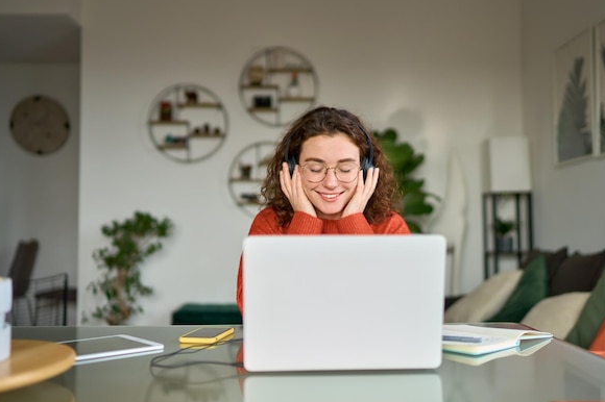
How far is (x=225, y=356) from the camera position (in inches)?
41.9

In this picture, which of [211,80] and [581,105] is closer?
[581,105]

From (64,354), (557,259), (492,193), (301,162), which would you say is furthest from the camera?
(492,193)

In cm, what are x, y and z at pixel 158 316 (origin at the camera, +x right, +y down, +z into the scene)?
(-108, 87, 456)

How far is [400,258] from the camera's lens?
899 mm

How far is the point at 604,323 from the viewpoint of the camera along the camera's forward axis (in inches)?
88.6

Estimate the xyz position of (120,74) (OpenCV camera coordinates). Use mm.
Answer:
(-1383, -963, 4622)

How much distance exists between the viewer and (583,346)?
7.73ft

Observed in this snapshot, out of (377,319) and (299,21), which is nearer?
(377,319)

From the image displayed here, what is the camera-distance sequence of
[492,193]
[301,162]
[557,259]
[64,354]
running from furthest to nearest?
[492,193]
[557,259]
[301,162]
[64,354]

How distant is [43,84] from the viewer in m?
6.32

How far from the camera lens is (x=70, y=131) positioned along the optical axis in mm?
6331

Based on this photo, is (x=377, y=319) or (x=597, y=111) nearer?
(x=377, y=319)

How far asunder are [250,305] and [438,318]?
0.92 feet

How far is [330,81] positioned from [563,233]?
197cm

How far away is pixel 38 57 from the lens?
5965 mm

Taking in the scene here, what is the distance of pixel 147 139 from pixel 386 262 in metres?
3.98

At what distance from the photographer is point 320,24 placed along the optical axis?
4616 millimetres

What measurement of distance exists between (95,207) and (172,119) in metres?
0.89

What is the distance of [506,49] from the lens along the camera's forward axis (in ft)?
15.2

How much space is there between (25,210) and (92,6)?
2.63 metres

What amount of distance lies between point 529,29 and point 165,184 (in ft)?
9.58

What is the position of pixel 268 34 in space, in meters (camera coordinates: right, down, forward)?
(-0.26, -1.26, 4.61)
